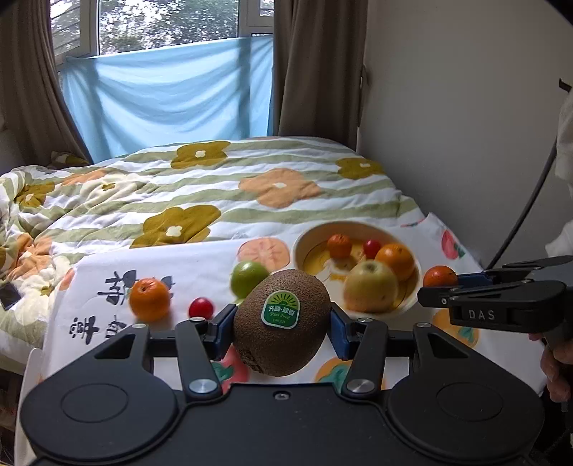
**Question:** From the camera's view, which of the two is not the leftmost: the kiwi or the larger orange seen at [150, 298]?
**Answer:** the kiwi

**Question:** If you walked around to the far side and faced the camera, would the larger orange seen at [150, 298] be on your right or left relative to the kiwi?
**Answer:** right

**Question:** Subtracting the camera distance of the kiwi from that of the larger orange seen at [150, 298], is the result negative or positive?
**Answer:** positive

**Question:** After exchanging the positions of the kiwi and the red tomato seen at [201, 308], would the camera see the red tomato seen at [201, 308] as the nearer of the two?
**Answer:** yes

